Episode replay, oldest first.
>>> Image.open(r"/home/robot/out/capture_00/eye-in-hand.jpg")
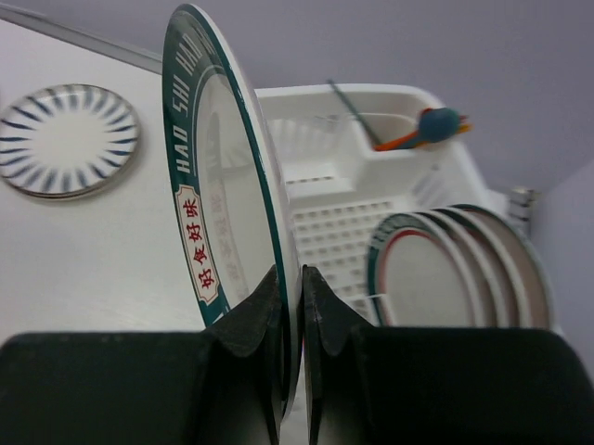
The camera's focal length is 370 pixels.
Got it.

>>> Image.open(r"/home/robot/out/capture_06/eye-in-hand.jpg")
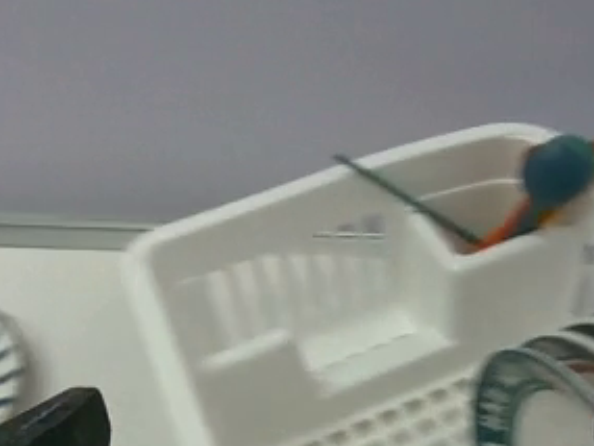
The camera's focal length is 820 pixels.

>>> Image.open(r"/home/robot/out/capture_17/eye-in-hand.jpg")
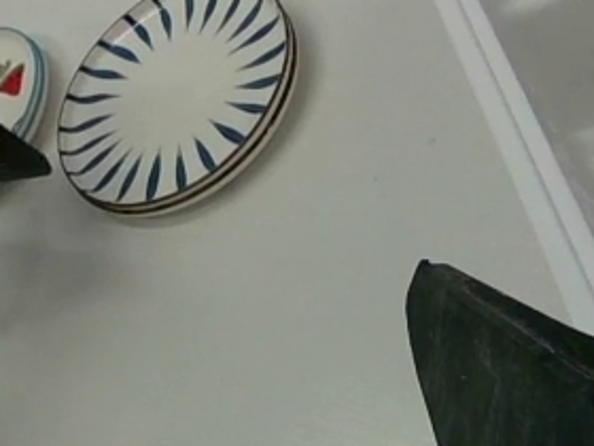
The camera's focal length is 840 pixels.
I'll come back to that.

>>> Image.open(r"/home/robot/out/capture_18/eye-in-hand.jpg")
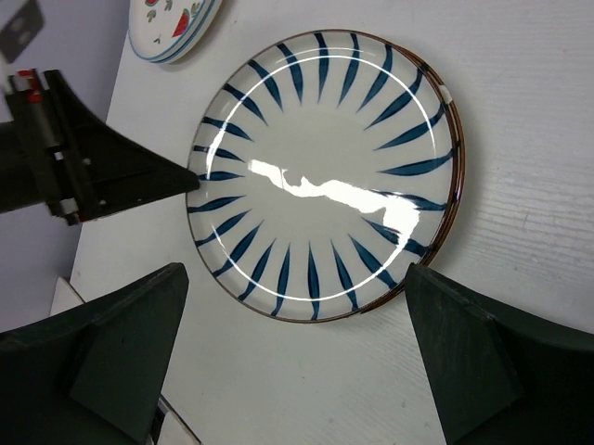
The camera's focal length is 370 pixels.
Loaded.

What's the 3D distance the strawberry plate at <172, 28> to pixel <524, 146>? 16.3 inches
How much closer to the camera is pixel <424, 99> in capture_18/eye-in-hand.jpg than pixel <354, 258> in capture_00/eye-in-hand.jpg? 11.4 inches
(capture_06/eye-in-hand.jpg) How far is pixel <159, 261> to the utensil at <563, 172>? 10.4 inches
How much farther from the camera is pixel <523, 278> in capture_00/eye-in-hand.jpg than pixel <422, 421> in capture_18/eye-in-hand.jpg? 4.8 inches
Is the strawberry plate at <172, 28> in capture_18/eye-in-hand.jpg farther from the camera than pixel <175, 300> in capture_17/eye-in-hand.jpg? no
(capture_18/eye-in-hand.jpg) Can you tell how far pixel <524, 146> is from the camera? 7.8 inches
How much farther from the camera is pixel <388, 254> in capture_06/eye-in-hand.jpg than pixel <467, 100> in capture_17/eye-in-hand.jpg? 3.9 inches
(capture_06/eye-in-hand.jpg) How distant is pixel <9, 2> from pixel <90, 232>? 8.7 inches
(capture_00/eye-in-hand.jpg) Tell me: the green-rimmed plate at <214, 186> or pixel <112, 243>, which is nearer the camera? the green-rimmed plate at <214, 186>
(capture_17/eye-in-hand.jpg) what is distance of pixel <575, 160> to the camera 17.6 inches
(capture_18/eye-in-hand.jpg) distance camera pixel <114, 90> 22.5 inches
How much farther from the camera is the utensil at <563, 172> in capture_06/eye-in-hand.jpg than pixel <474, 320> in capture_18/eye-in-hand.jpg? 16.3 inches
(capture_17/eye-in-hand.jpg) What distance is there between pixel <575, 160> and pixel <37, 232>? 15.1 inches
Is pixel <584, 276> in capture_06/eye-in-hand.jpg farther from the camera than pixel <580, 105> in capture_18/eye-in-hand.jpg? yes
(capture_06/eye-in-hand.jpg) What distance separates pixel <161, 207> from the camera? 30.4 inches
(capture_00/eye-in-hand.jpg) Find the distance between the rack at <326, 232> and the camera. 21.0 inches
